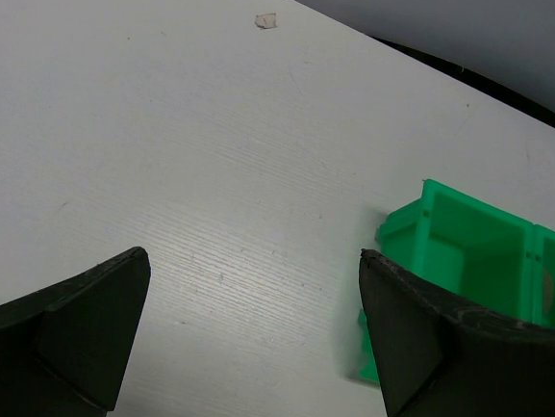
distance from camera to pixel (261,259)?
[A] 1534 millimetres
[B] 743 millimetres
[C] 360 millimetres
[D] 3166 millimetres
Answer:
C
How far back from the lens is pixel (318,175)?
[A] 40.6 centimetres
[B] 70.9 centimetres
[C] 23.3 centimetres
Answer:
A
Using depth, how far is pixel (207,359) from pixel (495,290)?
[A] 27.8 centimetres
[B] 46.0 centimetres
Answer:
A
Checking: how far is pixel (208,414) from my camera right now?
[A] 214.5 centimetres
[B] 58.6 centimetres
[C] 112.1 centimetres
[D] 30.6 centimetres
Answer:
D
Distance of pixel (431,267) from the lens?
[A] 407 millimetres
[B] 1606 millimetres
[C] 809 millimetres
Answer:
A
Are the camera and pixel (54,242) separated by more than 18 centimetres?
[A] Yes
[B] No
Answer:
A
